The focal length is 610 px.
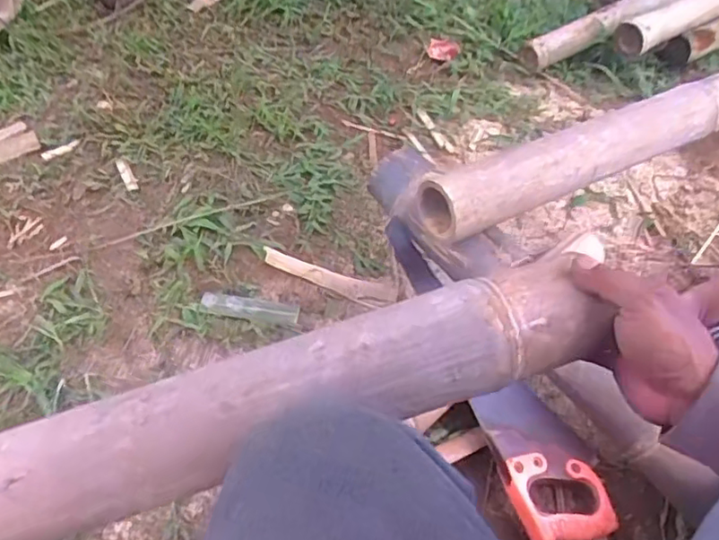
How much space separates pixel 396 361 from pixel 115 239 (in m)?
0.66

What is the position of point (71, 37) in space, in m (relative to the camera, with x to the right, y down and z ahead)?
(-0.611, -0.493, 1.286)

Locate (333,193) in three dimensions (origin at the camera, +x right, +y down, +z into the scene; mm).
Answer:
(-44, -133, 1054)

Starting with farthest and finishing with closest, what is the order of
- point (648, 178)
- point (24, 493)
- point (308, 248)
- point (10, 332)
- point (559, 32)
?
point (559, 32), point (648, 178), point (308, 248), point (10, 332), point (24, 493)

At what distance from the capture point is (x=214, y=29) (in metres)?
1.37

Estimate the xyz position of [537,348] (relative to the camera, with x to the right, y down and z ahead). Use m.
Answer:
(0.131, 0.058, 0.445)

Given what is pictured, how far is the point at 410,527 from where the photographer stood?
0.932 ft

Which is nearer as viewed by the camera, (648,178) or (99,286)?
(99,286)

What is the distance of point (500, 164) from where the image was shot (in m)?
0.76

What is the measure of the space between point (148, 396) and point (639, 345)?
13.29 inches

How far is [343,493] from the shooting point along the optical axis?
275mm

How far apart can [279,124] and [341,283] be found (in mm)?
384

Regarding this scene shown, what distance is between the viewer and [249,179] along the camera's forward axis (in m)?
1.04

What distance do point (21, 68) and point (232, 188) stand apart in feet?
1.76

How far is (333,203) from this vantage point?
3.414 ft

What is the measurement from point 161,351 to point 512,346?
53.1 cm

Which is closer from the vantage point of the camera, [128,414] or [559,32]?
[128,414]

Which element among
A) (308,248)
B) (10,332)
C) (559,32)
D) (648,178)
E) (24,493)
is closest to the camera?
(24,493)

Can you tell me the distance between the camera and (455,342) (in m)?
0.43

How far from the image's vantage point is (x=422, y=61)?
140.1cm

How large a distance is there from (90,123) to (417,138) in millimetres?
611

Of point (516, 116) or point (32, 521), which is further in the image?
point (516, 116)

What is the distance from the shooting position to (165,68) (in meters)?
1.23
